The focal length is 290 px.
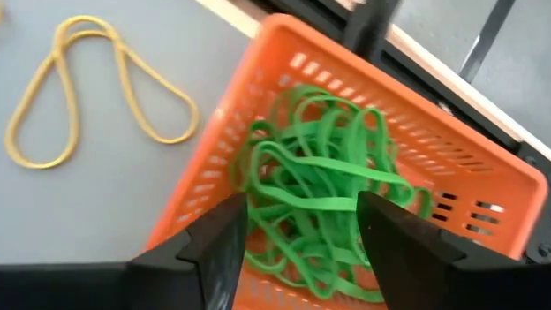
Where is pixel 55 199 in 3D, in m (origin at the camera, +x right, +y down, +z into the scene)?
(-0.115, 0.023, 0.149)

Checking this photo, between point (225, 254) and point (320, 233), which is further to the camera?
point (320, 233)

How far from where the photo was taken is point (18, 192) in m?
0.145

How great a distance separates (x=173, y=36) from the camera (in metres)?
0.160

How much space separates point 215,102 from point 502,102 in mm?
1443

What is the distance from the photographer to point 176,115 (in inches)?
6.30

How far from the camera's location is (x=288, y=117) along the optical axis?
0.151 metres

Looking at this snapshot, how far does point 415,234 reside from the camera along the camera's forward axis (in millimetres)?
72

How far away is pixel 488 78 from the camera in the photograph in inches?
46.60

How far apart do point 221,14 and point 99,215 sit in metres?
0.129

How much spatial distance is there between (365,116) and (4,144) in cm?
18.1

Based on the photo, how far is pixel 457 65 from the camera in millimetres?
1157

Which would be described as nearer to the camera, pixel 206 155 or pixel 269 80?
pixel 206 155

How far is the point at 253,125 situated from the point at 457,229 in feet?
0.419

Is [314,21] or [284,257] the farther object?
[314,21]

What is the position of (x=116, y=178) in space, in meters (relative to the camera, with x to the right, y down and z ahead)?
(-0.085, 0.013, 0.154)

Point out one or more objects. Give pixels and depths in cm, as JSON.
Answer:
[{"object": "orange basket", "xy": [449, 163], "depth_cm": 15.9}]

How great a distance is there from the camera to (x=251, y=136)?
15.8 centimetres
